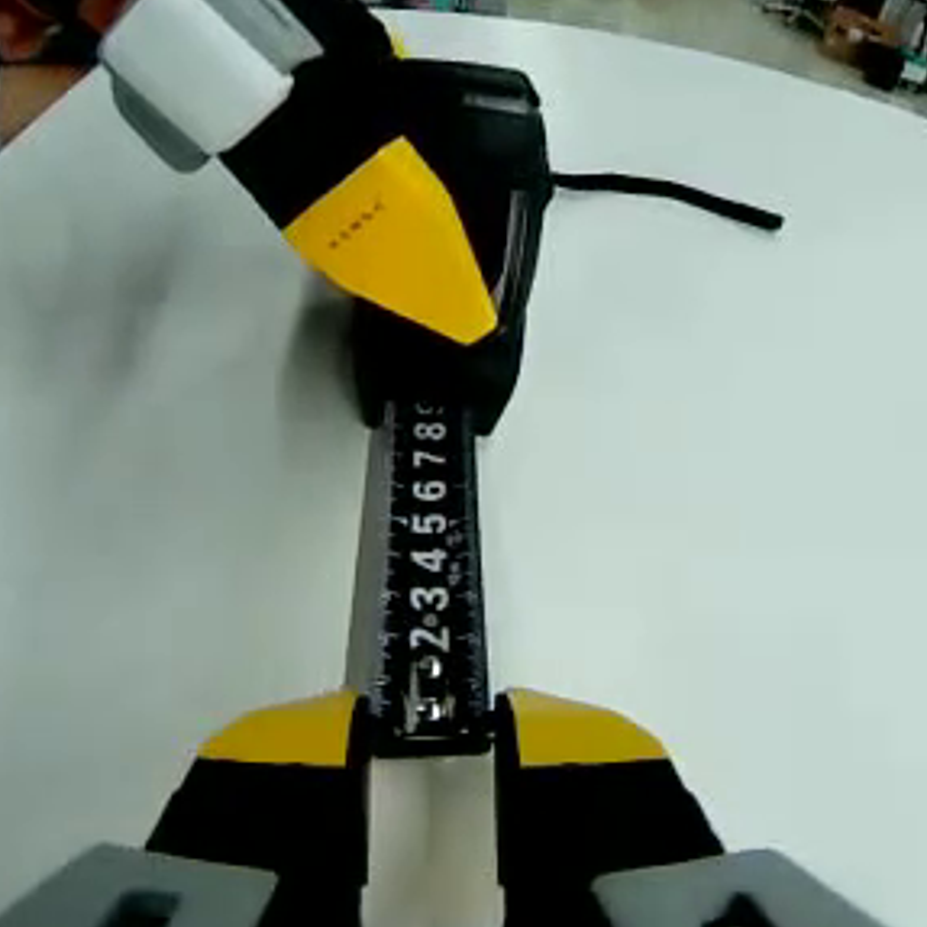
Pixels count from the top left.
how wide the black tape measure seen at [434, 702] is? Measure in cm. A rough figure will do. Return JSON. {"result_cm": 2}
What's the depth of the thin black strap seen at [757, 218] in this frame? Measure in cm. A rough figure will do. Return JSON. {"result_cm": 29}
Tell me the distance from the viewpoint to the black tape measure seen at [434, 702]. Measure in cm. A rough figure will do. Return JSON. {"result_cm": 12}
